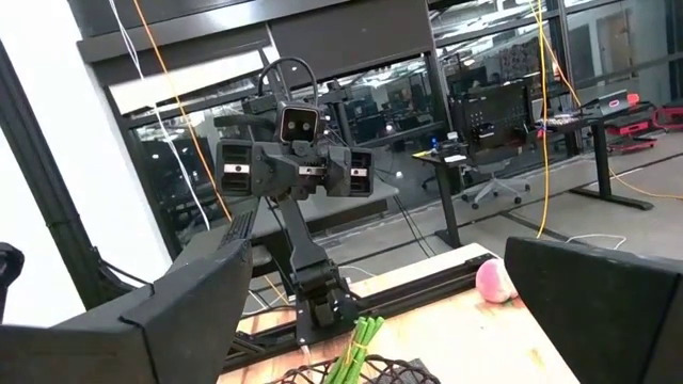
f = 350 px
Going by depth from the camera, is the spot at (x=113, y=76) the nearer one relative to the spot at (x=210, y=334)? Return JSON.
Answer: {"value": false}
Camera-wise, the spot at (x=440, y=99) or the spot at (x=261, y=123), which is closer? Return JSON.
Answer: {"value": "spot at (x=261, y=123)"}
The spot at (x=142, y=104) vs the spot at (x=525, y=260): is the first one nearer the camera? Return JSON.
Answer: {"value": false}
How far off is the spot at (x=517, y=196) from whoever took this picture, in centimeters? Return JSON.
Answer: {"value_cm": 343}
